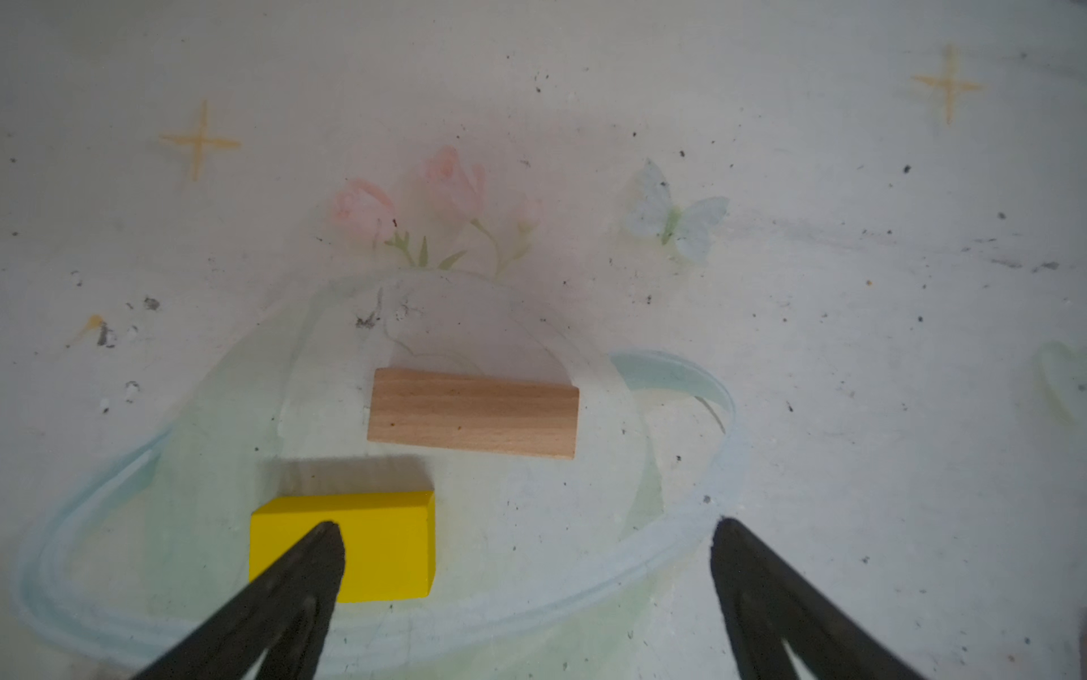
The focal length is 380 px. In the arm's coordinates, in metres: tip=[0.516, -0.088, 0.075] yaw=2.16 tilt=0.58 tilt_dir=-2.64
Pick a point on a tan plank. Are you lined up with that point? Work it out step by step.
Tan plank: at (428, 409)
Going straight down, the gripper lands at: (518, 481)
Offset right in the picture ≈ -0.033 m
Offset up in the picture ≈ 0.028 m
Picture right, in the arm's axes = (cos(yaw), sin(yaw)) = (cos(2.16), sin(2.16)) = (-0.556, 0.831)
Picture up, in the arm's axes = (-sin(yaw), cos(yaw)) = (-0.831, -0.556)
Move = offset right × picture right + offset up × picture up = -0.033 × (-0.556, 0.831) + 0.028 × (-0.831, -0.556) = (-0.005, -0.043) m
Target = tip + move = (0.516, -0.088) + (-0.005, -0.043) = (0.511, -0.131) m
Length of the move = √((-0.005)² + (-0.043)²) = 0.043 m
Lined up (within 0.02 m)? 0.043 ≥ 0.02, so no
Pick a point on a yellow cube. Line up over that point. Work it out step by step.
Yellow cube: at (386, 522)
Going straight down, the gripper lands at: (518, 481)
Offset right in the picture ≈ -0.046 m
Offset up in the picture ≈ -0.009 m
Picture right, in the arm's axes = (cos(yaw), sin(yaw)) = (cos(2.16), sin(2.16)) = (-0.556, 0.831)
Picture up, in the arm's axes = (-sin(yaw), cos(yaw)) = (-0.831, -0.556)
Move = offset right × picture right + offset up × picture up = -0.046 × (-0.556, 0.831) + (-0.009) × (-0.831, -0.556) = (0.033, -0.033) m
Target = tip + move = (0.516, -0.088) + (0.033, -0.033) = (0.549, -0.121) m
Length of the move = √(0.033² + (-0.033)²) = 0.047 m
Lined up before moving (within 0.02 m)? 0.047 ≥ 0.02, so no
